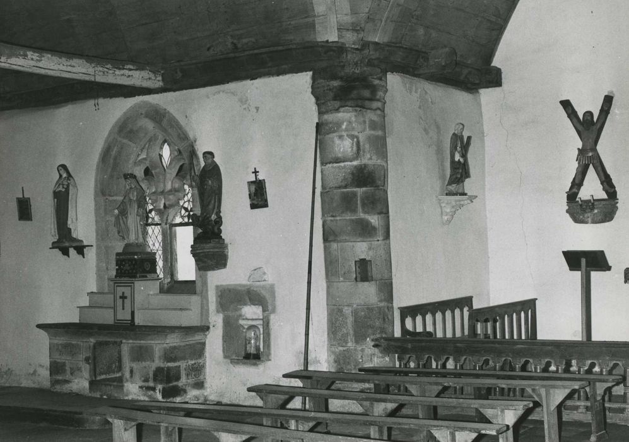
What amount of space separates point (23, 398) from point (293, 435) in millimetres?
5507

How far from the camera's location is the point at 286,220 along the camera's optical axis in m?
8.64

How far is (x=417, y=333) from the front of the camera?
836 cm

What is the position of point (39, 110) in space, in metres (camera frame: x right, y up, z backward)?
(-3.33, 1.33, -10.48)

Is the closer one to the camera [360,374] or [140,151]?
[360,374]

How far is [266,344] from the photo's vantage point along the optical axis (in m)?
8.70

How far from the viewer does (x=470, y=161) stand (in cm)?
995

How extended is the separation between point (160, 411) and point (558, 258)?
5235 mm

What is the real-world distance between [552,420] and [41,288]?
22.0ft

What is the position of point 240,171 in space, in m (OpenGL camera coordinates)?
(-0.77, 0.51, -8.96)

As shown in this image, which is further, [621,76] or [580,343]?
[621,76]

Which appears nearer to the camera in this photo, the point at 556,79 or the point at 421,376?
the point at 421,376

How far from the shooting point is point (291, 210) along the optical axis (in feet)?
28.2

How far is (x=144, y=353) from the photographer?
892cm

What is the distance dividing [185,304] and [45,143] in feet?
9.42

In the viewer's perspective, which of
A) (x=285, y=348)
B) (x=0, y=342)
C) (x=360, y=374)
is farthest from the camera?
(x=0, y=342)

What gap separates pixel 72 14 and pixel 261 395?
5.26m

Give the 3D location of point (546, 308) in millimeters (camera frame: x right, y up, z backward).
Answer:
(2637, -993, -9820)

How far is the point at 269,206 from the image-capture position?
8.76 metres

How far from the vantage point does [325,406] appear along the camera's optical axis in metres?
6.75

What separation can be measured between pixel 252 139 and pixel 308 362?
2.33 metres

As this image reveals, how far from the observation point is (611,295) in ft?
31.0

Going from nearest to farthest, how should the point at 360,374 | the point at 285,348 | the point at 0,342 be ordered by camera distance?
the point at 360,374 < the point at 285,348 < the point at 0,342
